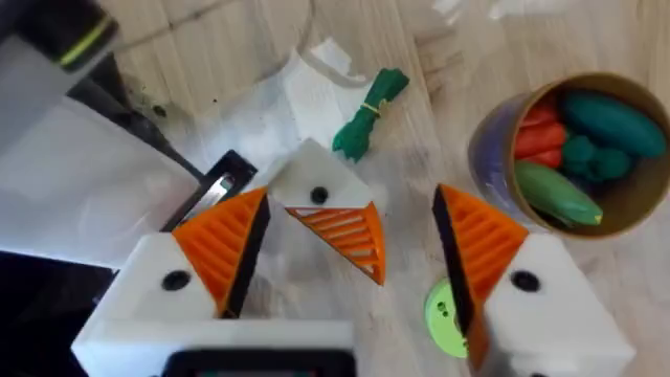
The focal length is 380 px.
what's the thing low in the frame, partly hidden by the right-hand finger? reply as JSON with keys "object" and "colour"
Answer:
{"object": "round disc with small holes, like a big button", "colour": "lime green"}
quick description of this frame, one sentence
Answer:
A gripper with white and orange ribbed fingers hangs over a pale wood-look surface with a banded dark green bundle, a lime-green disc and a round tub of red and green vegetable-like items.
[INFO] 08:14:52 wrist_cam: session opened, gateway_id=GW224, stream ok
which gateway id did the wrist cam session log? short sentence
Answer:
The session logged gateway id GW224.
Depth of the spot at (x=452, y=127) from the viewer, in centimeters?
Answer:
That's 39.8 centimeters.
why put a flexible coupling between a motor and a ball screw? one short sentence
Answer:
It takes up small shaft misalignments so the bearings and screw aren't side-loaded.
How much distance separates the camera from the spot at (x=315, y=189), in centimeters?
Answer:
It's about 21.6 centimeters away.
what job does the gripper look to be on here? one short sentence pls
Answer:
It looks like it's moving in to pick up a small item from the table, maybe to go in the round tub.
